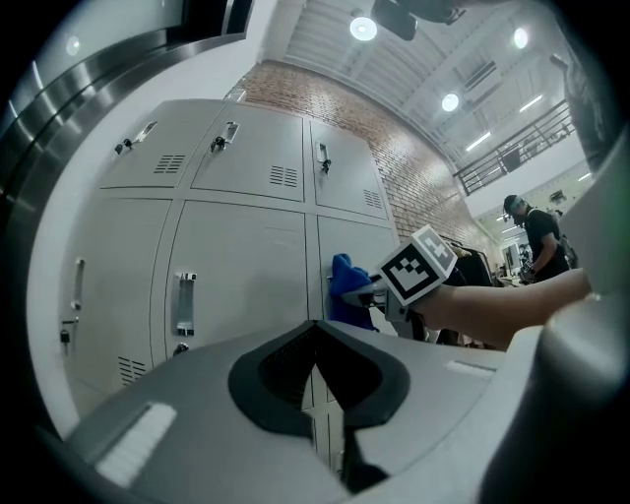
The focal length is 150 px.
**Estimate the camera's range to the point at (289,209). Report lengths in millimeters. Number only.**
328

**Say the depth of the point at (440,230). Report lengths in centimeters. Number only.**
181.1

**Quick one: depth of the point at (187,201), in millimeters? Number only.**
243

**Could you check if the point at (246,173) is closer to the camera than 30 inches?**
yes

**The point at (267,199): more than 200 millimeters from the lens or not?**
yes

